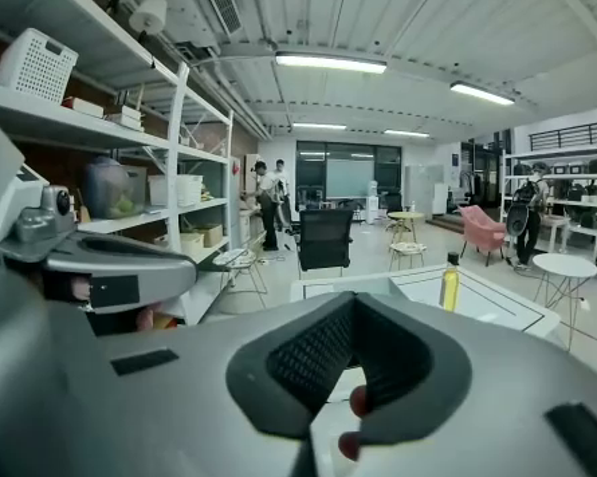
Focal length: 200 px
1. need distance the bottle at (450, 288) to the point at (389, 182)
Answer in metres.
4.57 m
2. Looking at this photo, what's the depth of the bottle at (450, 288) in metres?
0.49 m
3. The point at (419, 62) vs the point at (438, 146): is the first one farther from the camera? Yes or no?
No
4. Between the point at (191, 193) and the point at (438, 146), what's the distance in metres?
5.16 m
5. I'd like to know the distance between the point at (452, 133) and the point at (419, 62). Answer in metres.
2.54 m
